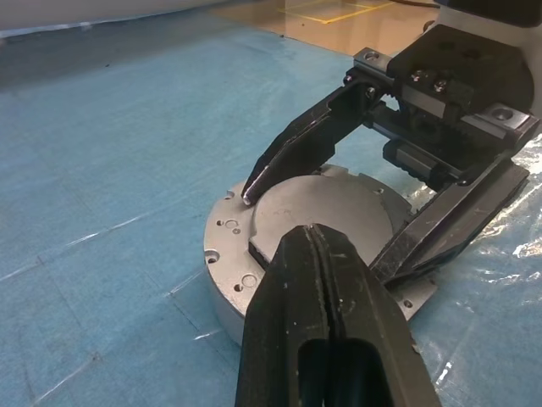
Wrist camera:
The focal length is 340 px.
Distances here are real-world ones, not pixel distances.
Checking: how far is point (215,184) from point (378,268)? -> about 5.5 inches
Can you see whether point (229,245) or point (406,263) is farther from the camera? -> point (229,245)
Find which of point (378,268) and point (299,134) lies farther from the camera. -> point (299,134)
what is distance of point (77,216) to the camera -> about 7.8 inches
